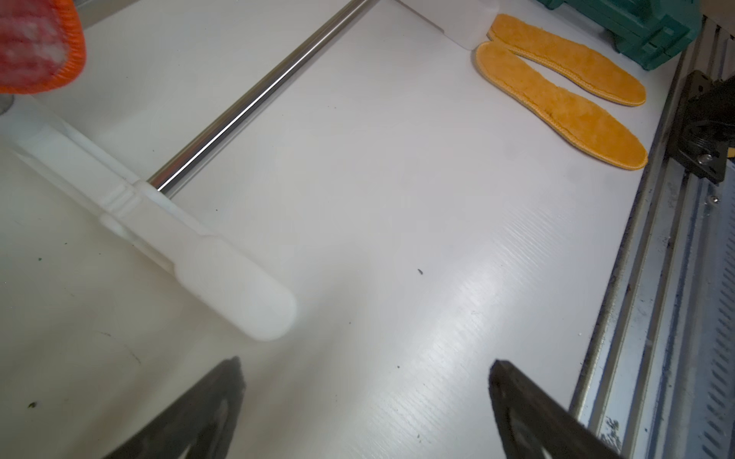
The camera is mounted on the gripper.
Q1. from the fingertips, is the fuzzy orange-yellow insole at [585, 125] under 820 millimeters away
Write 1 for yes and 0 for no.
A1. 1

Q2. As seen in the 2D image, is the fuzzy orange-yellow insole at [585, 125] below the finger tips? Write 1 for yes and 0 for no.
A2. 0

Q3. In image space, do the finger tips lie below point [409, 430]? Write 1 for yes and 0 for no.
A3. 0

